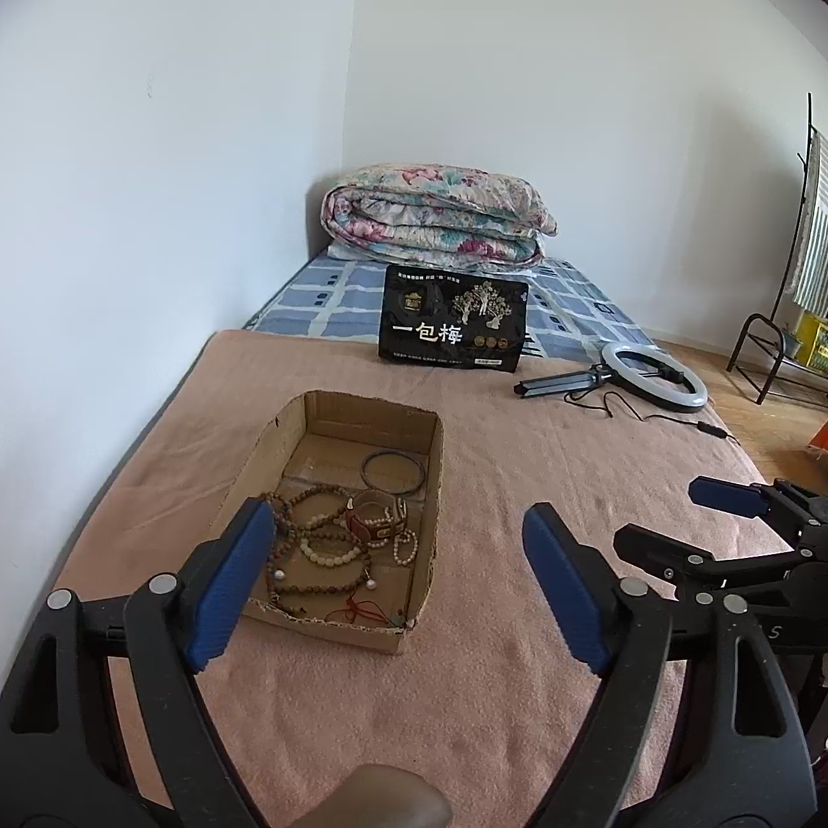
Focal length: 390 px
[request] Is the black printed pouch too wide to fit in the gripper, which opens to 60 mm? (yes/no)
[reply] yes
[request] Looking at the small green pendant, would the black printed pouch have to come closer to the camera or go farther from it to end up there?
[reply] closer
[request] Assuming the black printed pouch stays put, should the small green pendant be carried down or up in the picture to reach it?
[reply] up
